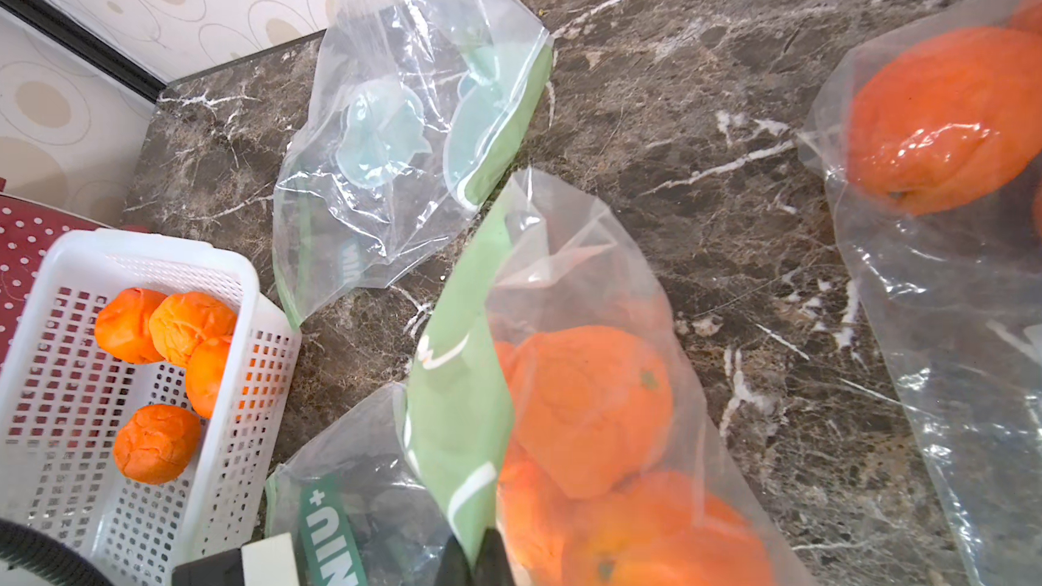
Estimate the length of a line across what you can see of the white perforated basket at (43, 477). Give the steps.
True span ≈ 27.3 cm
Opposite edges: (2, 366), (268, 464)
Span in the image = √((268 - 2)² + (464 - 366)²) = 283 px
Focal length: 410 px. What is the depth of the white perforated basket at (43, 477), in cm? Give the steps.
Depth = focal length · true span / span in the image = 410 · 27.3 / 283 = 39.6 cm
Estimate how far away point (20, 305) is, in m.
0.443
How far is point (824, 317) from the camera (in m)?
0.233
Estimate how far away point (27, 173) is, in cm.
58.6
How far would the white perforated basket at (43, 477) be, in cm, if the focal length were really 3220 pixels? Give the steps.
Depth = focal length · true span / span in the image = 3220 · 27.3 / 283 = 310.6 cm
